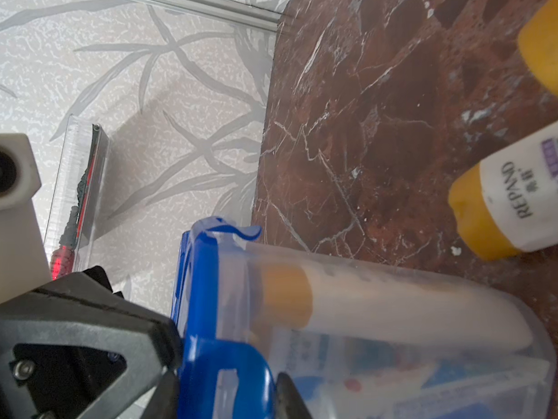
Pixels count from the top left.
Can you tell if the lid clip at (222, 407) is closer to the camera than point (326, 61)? yep
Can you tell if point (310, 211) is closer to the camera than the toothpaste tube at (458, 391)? nope
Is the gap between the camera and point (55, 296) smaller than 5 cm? nope
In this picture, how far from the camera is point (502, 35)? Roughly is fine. ~19 cm
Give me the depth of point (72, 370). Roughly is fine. ~12 cm
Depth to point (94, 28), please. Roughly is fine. ~60 cm
